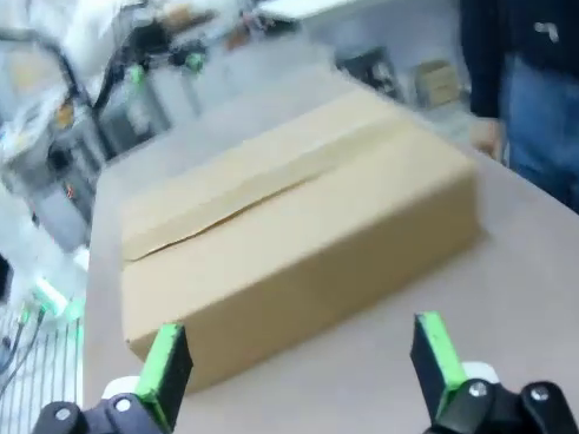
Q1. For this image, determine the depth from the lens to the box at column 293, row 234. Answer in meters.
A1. 0.372 meters

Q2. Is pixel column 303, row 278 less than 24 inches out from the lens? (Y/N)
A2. Y

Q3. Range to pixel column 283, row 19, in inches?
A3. 65.7 inches

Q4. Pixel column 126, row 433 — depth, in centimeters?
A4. 8.9 centimeters

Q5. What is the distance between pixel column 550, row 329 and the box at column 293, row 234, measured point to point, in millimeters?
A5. 245 millimeters

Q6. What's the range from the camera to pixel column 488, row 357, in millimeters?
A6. 319 millimeters

